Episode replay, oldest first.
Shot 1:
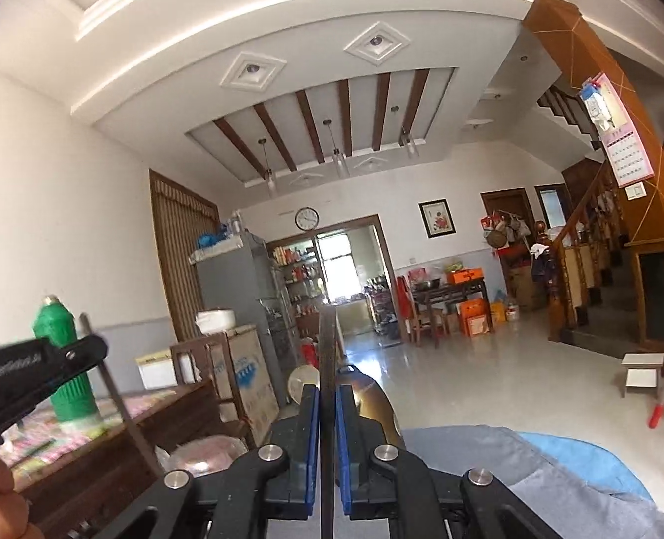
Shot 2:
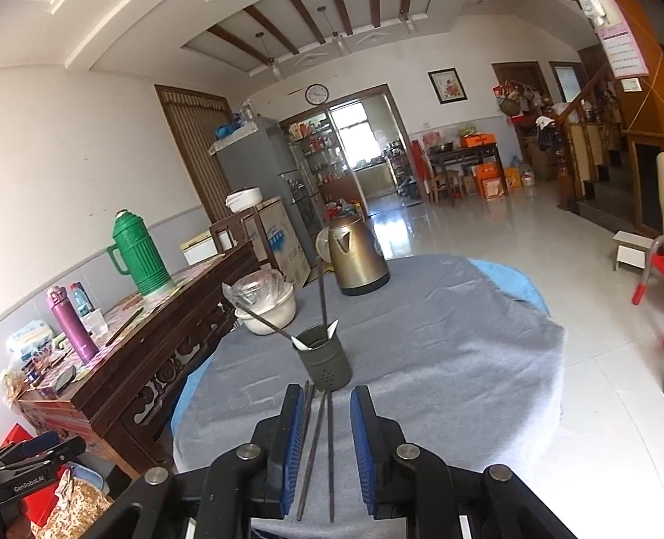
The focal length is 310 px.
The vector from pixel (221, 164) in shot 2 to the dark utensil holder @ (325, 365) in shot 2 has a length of 3.22 m.
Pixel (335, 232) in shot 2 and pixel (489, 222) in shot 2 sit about 2.63 m from each other.
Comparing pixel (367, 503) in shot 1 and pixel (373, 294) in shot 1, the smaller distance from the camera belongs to pixel (367, 503) in shot 1.
